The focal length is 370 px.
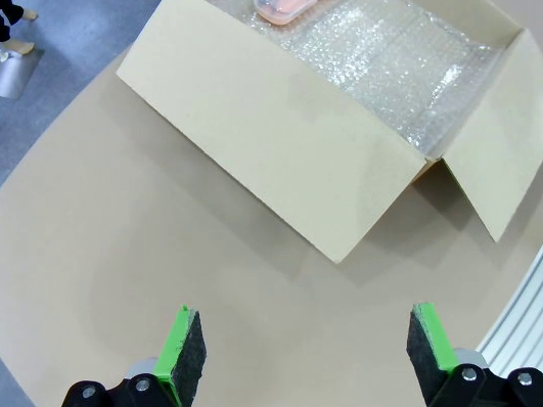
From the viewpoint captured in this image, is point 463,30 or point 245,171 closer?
point 245,171

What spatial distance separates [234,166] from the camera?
36.7cm

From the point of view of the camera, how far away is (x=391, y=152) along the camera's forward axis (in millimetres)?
317

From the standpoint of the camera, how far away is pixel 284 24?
44.3cm

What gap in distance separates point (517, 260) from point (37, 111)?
1.874 meters

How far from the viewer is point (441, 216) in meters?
0.401

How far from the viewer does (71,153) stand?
1.431 ft

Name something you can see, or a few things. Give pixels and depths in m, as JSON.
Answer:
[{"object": "box", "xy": [281, 136], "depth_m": 0.349}]

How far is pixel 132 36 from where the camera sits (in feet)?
5.015

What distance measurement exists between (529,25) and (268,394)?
0.676 m

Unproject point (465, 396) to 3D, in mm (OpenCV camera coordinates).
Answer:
(49, 49, 75)

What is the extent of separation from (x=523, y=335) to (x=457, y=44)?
1.549ft

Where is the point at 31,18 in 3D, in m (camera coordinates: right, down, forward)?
(-1.399, -1.069, 1.635)

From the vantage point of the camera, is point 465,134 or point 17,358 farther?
point 17,358

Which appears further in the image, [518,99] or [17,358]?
[17,358]

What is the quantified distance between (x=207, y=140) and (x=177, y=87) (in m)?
0.071

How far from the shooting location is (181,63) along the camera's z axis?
0.376m

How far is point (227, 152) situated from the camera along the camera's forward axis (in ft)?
1.208
